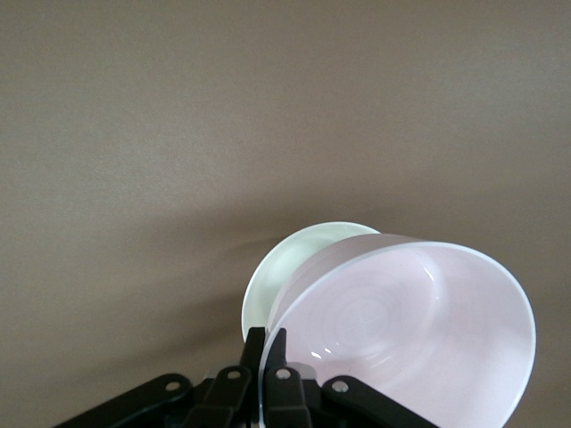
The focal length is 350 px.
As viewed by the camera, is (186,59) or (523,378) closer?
(523,378)

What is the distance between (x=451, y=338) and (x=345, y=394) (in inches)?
4.39

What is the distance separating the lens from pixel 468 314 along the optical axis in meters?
0.181

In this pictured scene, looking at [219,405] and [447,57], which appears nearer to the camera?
[219,405]

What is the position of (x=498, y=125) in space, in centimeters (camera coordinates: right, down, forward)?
(17.4, -7.7, 28.4)

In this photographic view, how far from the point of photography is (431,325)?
199mm

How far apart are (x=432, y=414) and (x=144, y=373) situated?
19.0 centimetres

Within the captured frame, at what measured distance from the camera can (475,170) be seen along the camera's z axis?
283 mm

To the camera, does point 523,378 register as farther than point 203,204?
No

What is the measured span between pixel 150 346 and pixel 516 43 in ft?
1.211

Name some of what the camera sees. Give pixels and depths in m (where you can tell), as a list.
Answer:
- pink bowl (419, 330): 0.201 m
- white bowl (290, 267)

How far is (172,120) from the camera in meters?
0.234

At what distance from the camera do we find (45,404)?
233mm

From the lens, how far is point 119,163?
0.752 feet

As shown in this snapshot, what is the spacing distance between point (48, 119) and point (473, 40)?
0.314m

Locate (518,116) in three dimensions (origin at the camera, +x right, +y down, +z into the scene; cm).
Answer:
(19.3, -8.5, 28.7)

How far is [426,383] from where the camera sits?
0.188 meters

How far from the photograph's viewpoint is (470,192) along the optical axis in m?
0.284
